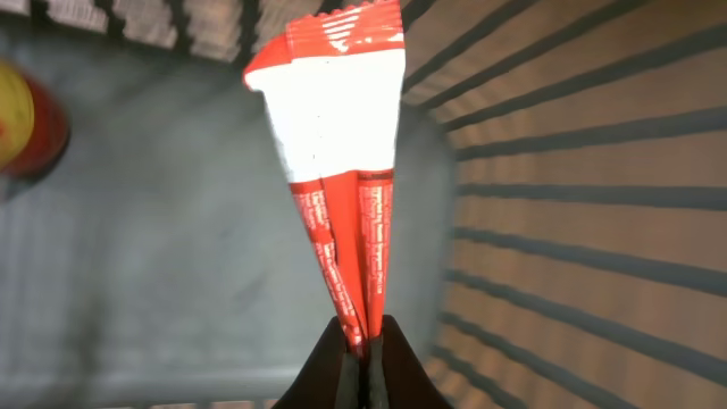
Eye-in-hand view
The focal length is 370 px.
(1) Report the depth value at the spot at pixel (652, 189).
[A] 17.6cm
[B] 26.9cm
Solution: [A] 17.6cm
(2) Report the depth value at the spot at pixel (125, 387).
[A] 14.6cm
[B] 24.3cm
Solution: [B] 24.3cm
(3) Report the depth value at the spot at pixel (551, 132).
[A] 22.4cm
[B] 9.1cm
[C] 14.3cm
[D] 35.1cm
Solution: [A] 22.4cm
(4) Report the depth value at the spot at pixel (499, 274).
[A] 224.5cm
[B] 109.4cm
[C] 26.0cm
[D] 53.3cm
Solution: [C] 26.0cm
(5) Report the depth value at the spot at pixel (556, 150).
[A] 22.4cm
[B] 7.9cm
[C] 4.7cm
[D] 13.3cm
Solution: [A] 22.4cm
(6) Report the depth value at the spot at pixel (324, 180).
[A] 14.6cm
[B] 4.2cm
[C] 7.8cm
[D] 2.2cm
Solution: [C] 7.8cm
